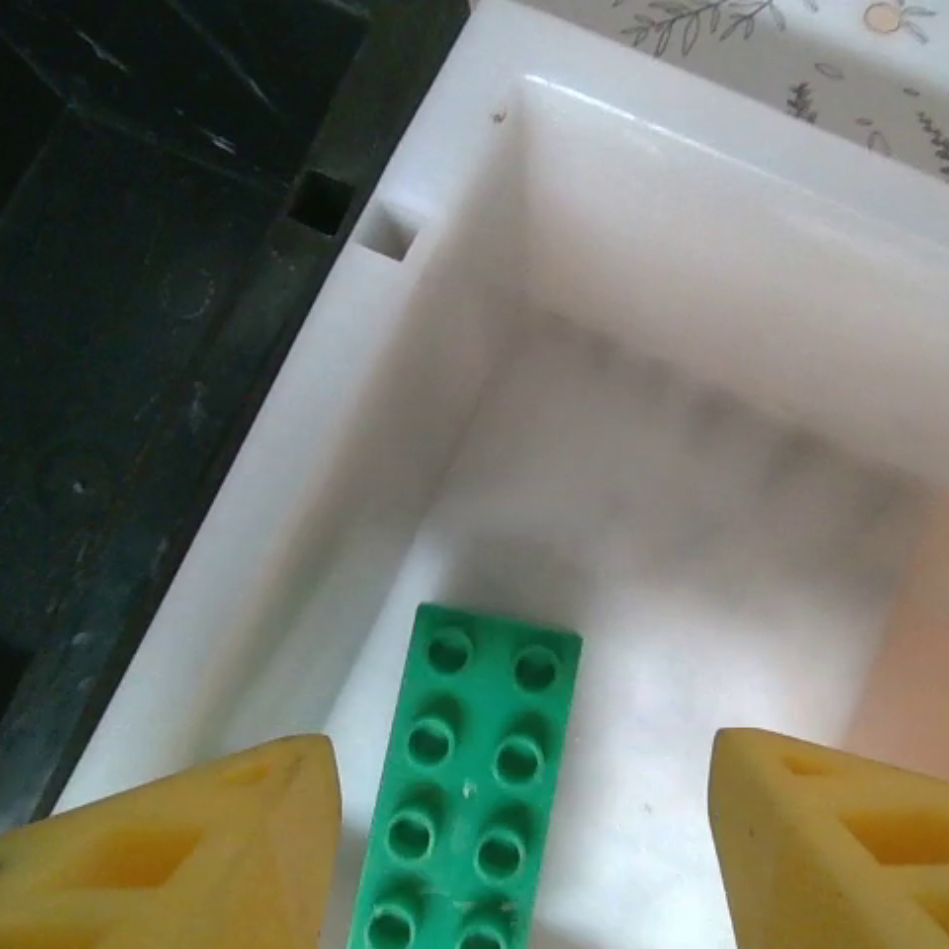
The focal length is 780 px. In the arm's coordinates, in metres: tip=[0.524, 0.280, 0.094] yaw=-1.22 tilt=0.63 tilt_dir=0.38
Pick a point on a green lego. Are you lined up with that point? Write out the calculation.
Green lego: pixel (467, 781)
Going straight down, the gripper lands at: (530, 720)
Offset right in the picture ≈ -0.011 m
Offset up in the picture ≈ -0.011 m
Picture right, in the arm's axes = (cos(yaw), sin(yaw)) = (cos(-1.22), sin(-1.22)) = (0.344, -0.939)
Picture up, in the arm's axes = (-sin(yaw), cos(yaw)) = (0.939, 0.344)
Move = offset right * picture right + offset up * picture up = -0.011 * (0.344, -0.939) + (-0.011) * (0.939, 0.344) = (-0.014, 0.007) m
Target = tip + move = (0.524, 0.280) + (-0.014, 0.007) = (0.510, 0.287) m
Length of the move = sqrt((-0.014)^2 + 0.007^2) = 0.016 m
Lined up (within 0.02 m)? 0.016 < 0.02, so yes
